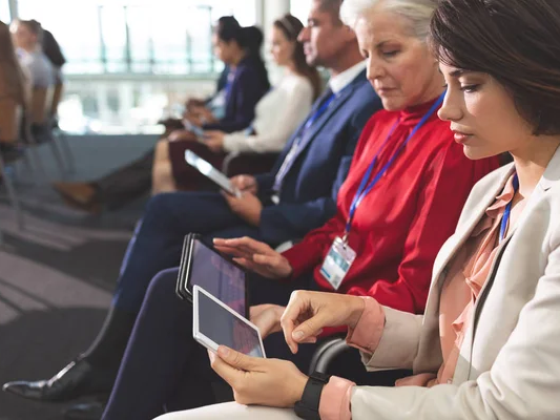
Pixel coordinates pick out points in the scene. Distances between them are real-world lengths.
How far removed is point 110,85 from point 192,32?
1.10m

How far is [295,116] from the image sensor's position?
10.5 feet

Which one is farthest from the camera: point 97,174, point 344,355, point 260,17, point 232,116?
point 260,17

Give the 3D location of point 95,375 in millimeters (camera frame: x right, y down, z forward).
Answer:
(-514, 460, 1882)

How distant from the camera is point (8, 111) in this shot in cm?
392

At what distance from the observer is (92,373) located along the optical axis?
6.18 feet

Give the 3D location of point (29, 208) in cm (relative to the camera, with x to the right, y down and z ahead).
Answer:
(-173, -1, 469)

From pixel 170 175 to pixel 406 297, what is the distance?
2.42 metres

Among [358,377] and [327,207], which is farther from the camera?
[327,207]

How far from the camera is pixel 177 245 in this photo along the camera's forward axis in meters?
2.20

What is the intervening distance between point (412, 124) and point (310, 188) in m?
0.64

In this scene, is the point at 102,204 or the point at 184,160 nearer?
the point at 184,160

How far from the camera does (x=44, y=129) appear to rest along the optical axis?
16.1ft

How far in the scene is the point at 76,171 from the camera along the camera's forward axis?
5866mm

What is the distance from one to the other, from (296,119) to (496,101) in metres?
2.34

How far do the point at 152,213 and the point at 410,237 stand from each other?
1.12 metres

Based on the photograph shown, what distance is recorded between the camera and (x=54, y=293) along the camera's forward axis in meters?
3.17

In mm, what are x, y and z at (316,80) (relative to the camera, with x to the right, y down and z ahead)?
(184, -649, 3363)

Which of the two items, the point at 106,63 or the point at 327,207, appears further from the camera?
the point at 106,63

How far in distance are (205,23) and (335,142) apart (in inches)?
234

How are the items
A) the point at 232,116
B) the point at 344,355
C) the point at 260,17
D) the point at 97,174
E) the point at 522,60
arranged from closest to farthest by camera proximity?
the point at 522,60
the point at 344,355
the point at 232,116
the point at 97,174
the point at 260,17

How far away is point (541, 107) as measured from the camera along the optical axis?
873 mm

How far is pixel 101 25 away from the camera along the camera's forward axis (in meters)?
7.39
